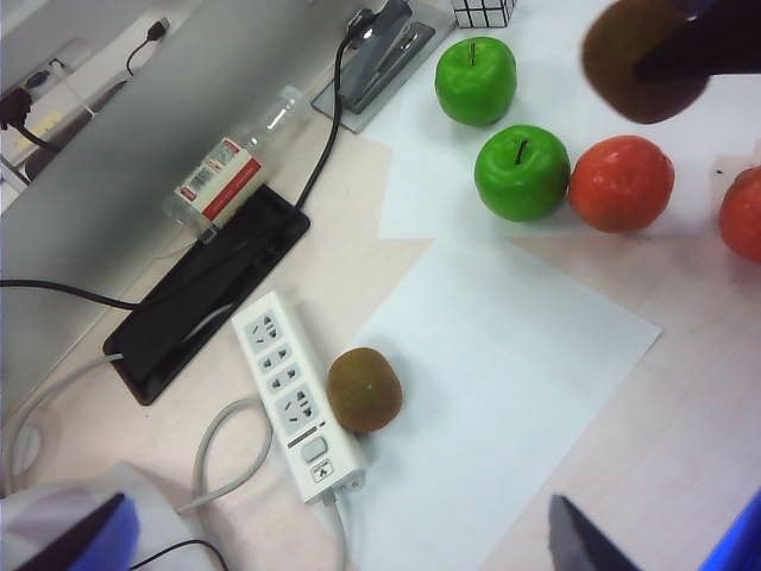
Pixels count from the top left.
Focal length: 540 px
Q1. Compared with the power strip located at (326, 458), is the brown kiwi located at (633, 26) on the right or the left in the picture?
A1. right

Q2. Destination is the power strip located at (326, 458). Moving the brown kiwi located at (633, 26) there: closer to the camera or farther from the camera?
A2. farther

Q3. Gripper should approach the brown kiwi located at (633, 26). Up or down in the image?
A3. up

Q4. To be placed on the power strip located at (326, 458), does the brown kiwi located at (633, 26) have to go down or up in the frame?
A4. down

